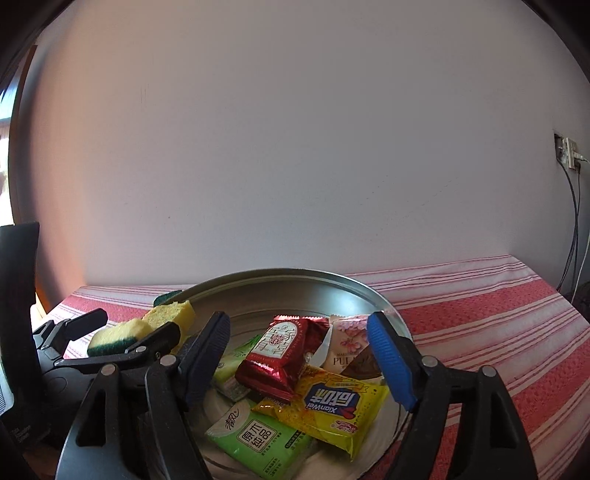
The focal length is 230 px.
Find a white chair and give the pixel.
I can't see the white chair here.
Find the round metal basin. Give the pixel, then the depth in m.
(288,275), 0.26 m
Looking at this photo, what's the depth of the point at (144,215) in m? No need to be exact. Tell me briefly.
It's roughly 0.36 m from the lens.
Check: the point at (167,132) nearer than 0.1 m to camera? (Y/N)
N
